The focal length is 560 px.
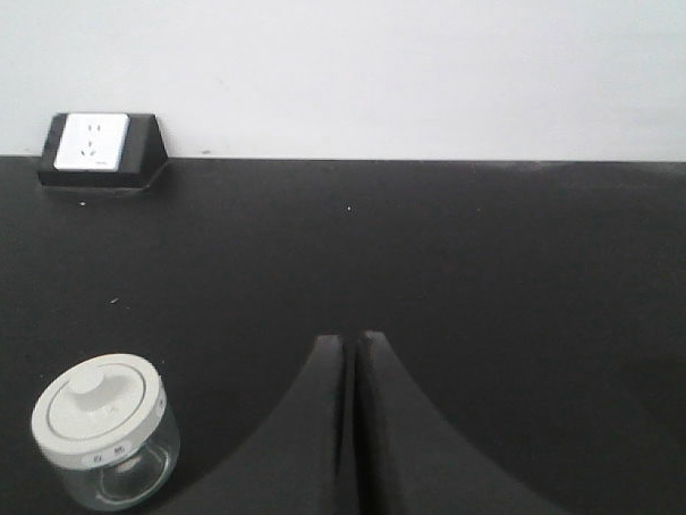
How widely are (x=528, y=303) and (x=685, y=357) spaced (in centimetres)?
13.4

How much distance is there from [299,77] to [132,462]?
522 millimetres

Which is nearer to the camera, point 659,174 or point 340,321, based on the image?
point 340,321

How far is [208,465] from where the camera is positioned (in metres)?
0.42

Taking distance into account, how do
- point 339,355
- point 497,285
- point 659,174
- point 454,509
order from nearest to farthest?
1. point 454,509
2. point 339,355
3. point 497,285
4. point 659,174

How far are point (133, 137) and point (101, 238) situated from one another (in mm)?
172

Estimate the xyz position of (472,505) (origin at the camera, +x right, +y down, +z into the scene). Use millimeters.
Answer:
(14, 27, 63)

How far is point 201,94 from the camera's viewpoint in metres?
0.76

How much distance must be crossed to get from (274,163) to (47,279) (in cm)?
32.8

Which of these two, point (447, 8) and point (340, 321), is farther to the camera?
point (447, 8)

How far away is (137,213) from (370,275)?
1.033 feet

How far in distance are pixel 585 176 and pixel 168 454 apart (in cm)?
60.1

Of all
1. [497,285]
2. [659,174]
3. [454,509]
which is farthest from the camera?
[659,174]

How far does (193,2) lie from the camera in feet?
2.22

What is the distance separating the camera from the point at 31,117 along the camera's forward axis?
2.636 feet

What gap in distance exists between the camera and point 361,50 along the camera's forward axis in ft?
2.28

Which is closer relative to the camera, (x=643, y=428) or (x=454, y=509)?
(x=454, y=509)

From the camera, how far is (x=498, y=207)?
0.68m

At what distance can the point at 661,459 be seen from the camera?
405 millimetres

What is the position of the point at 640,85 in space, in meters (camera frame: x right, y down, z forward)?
(0.371, -0.215, 0.692)

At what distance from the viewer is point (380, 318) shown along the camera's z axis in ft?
1.75

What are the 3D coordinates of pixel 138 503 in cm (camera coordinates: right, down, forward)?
(-13.9, 16.7, 39.2)

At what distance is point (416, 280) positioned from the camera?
0.57m
